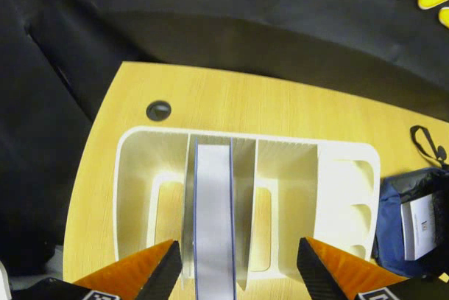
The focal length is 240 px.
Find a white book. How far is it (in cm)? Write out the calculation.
Location: (213, 208)
Endpoints: (193, 223), (233, 222)
Span in the image = √((233 - 193)² + (223 - 222)²) = 40 px
Real span ≈ 3.1 cm
Distance from the camera = focal length · real span / span in the image = 240 · 3.1 / 40 = 18.6 cm
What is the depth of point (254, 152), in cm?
27.5
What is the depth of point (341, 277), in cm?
9.0
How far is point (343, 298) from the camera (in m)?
0.071
